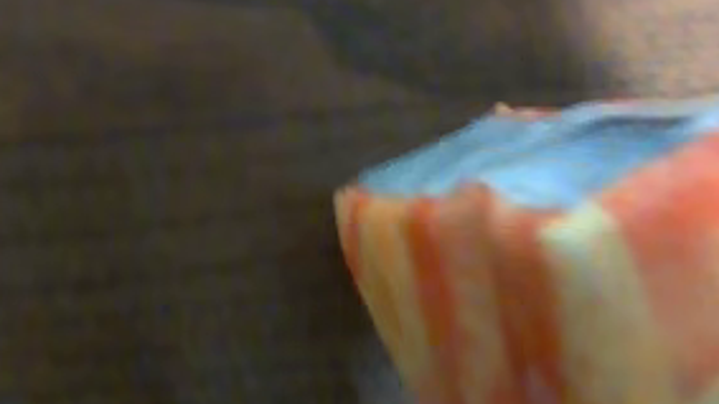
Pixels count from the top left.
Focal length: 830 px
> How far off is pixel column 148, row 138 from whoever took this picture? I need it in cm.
9.3
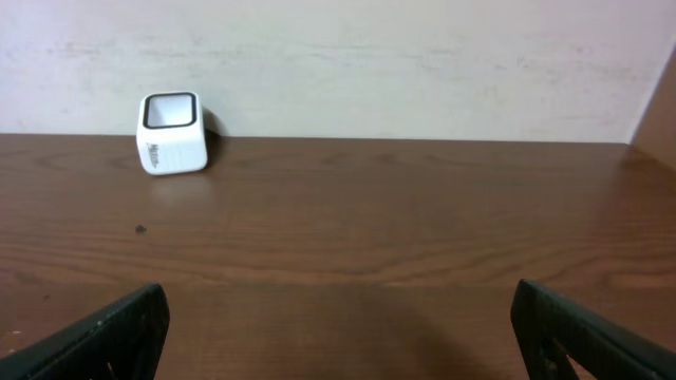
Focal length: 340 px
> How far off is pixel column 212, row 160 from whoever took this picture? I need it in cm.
52.9
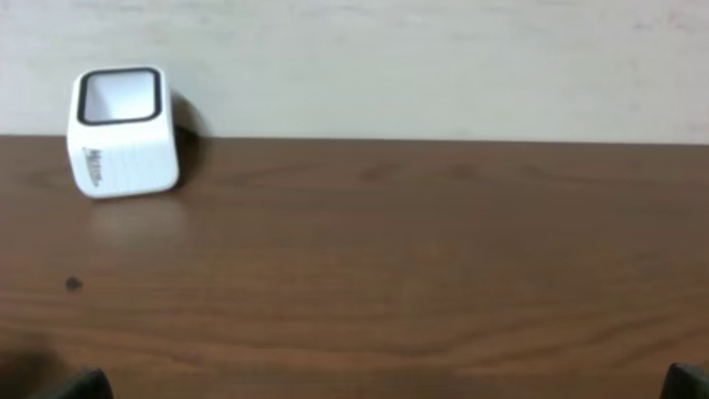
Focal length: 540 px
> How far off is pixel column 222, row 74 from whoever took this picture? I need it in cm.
58.5
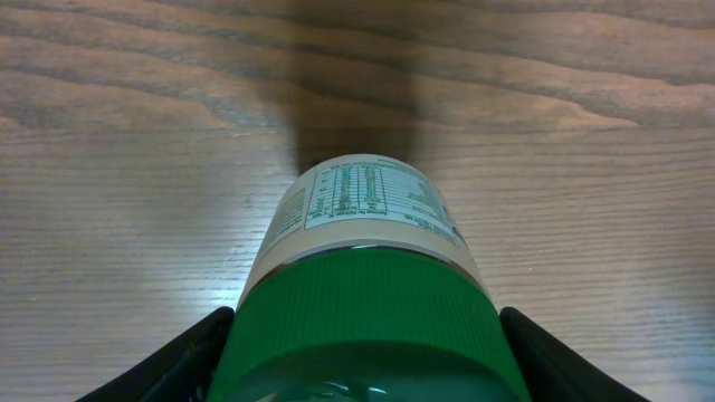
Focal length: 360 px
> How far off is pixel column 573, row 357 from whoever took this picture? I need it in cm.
6.8
